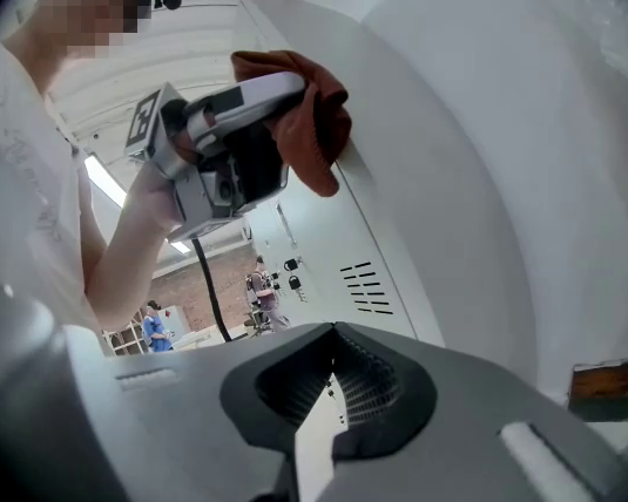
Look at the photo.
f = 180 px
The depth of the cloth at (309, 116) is 0.098 metres.
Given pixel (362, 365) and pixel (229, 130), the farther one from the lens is pixel (229, 130).
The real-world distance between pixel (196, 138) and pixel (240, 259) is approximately 5.531 metres.
